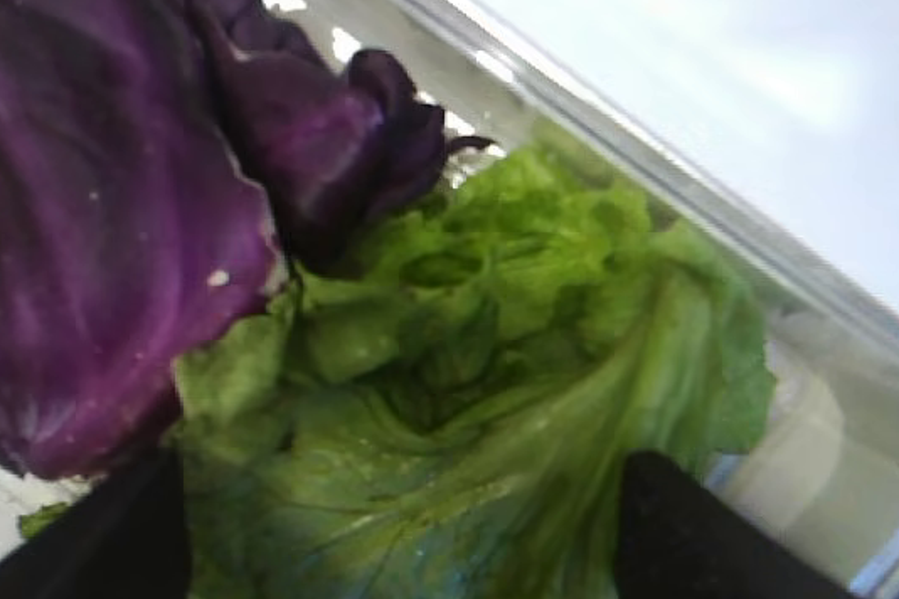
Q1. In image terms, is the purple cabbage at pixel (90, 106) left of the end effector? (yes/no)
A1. Yes

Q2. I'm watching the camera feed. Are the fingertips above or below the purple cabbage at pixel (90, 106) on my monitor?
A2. Below

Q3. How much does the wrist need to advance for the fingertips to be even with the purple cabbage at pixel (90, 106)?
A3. ~2.9 cm

